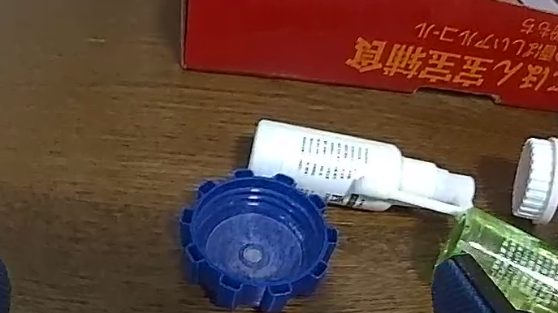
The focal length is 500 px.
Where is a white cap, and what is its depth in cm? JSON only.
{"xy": [538, 178], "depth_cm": 18.4}
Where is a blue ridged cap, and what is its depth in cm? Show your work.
Location: (260, 239)
Edge pixels: (178, 231), (333, 252)
Size in pixels = √((333 - 178)² + (252 - 231)²) = 156 px
Real size ≈ 5.3 cm
Distance = focal length × real size / size in pixels = 500 × 5.3 / 156 = 17.0 cm
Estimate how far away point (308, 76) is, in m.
0.263
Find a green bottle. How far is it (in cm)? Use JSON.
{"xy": [538, 281], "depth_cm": 14.6}
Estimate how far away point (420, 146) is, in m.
0.238
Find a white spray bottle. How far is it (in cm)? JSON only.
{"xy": [345, 163], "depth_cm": 18.7}
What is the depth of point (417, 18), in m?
0.234
